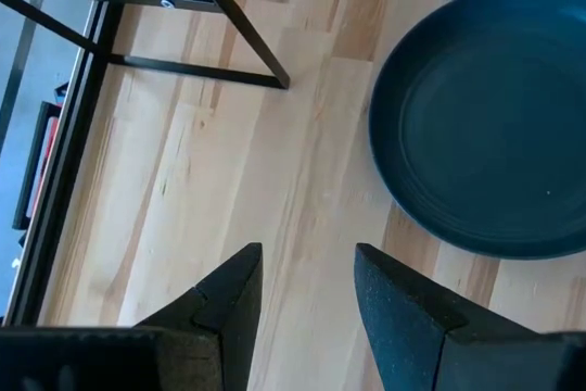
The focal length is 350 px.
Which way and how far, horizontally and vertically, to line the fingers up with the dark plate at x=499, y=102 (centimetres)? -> The in-plane displacement between the gripper axis and the dark plate amounts to 15.9 cm right and 3.3 cm up.
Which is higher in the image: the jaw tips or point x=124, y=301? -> The jaw tips are higher in the image.
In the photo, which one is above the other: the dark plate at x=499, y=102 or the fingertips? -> The dark plate at x=499, y=102 appears above the fingertips in the photo.
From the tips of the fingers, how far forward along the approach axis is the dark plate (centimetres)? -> Moving straight along its axis, the tool tip reaches the level of the dark plate after 18.4 cm.
